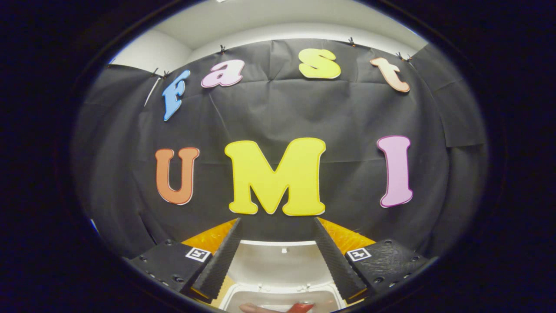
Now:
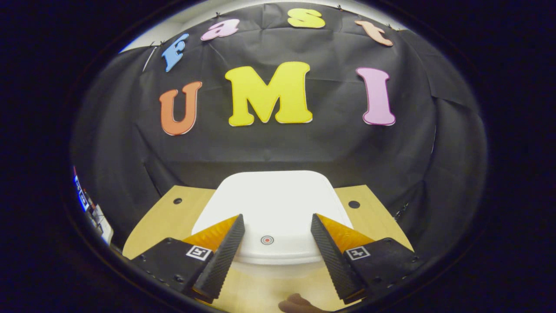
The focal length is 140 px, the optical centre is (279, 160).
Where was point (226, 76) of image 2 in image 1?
[226, 152]
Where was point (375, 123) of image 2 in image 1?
[392, 205]
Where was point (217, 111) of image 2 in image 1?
[216, 190]
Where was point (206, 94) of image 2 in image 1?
[204, 168]
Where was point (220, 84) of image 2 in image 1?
[220, 158]
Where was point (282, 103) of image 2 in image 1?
[291, 195]
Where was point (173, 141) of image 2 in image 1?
[169, 207]
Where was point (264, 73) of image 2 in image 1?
[271, 152]
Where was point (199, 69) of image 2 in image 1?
[197, 130]
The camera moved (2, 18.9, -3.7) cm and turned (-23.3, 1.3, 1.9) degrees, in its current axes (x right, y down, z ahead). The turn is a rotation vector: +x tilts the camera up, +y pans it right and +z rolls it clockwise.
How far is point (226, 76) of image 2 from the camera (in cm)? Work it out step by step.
Same point in image 1: (226, 152)
Lens distortion: too large to triangulate
Depth by eye: about 46.7 cm
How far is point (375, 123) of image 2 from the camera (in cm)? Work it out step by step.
Same point in image 1: (392, 205)
Lens distortion: too large to triangulate
Depth by eye: about 46.7 cm
